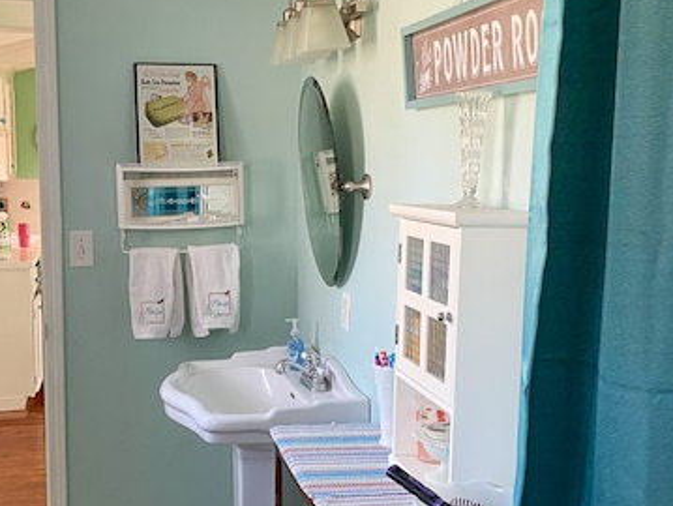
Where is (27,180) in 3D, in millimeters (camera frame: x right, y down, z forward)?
(-2445, -574, 7005)

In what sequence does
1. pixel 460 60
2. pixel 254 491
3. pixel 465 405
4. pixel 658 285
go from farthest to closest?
pixel 254 491
pixel 460 60
pixel 465 405
pixel 658 285

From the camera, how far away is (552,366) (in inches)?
33.4

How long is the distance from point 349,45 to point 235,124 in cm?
72

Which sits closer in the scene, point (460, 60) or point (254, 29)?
point (460, 60)

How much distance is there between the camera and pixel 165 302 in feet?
10.1

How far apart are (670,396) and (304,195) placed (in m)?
2.28

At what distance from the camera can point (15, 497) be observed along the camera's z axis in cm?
395

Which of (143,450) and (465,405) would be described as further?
(143,450)

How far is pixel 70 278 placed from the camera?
3067 millimetres

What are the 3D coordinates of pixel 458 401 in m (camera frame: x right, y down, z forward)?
(0.21, 0.26, 1.60)

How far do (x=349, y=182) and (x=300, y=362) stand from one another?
58 cm

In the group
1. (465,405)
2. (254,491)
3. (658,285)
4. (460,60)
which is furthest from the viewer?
(254,491)

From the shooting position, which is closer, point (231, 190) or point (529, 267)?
point (529, 267)

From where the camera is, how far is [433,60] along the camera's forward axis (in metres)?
2.04

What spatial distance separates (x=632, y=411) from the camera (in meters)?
0.80

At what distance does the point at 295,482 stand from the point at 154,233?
4.49 ft

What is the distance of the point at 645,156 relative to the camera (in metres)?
0.78

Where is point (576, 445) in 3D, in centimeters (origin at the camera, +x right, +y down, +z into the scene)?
(22, 18, 87)

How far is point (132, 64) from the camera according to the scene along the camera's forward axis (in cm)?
307

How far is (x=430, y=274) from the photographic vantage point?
1.73m

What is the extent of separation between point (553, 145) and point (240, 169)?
95.4 inches

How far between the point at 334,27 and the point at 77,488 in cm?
184
